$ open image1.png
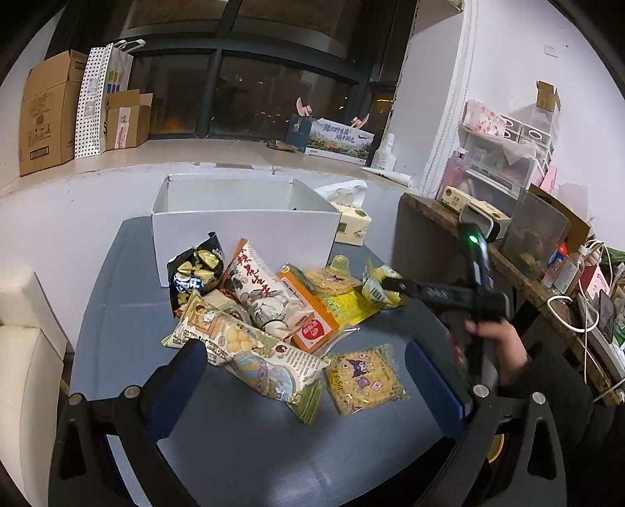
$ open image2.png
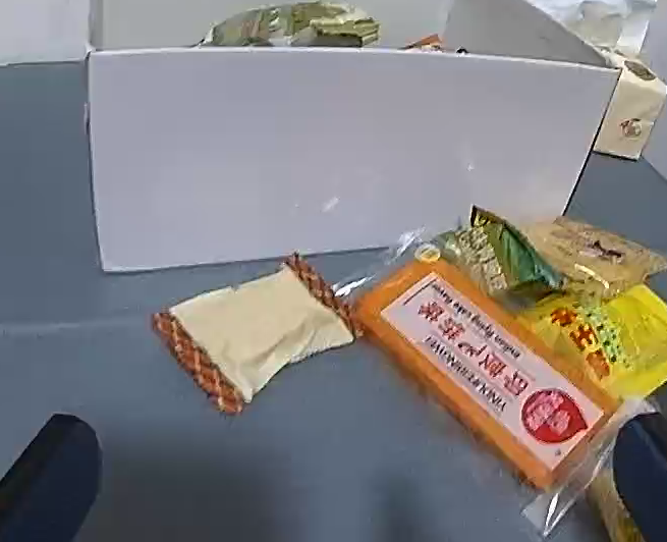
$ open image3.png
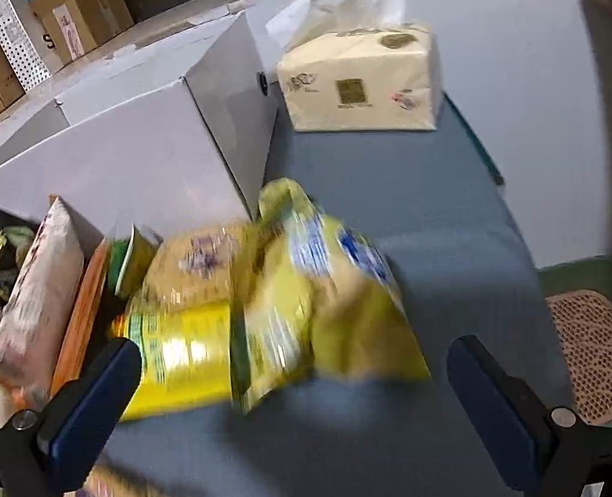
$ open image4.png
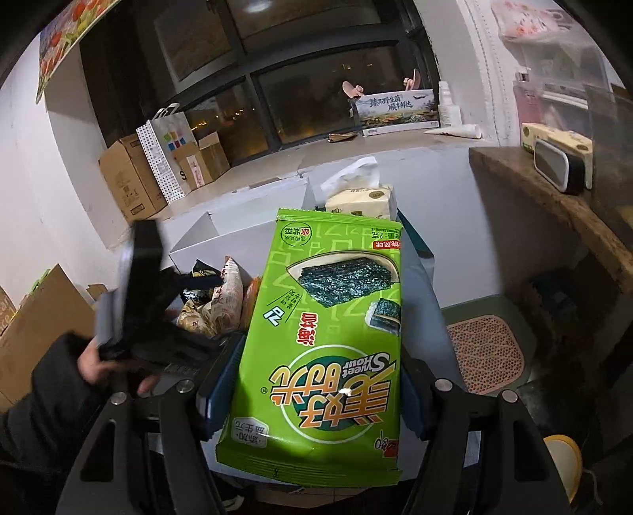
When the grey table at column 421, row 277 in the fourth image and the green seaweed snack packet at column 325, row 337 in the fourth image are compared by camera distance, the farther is the grey table.
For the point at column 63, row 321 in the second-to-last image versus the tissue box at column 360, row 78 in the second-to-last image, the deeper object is the tissue box at column 360, row 78 in the second-to-last image.
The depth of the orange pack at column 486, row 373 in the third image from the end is 272 millimeters.
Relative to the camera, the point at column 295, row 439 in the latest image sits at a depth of 78 millimeters.
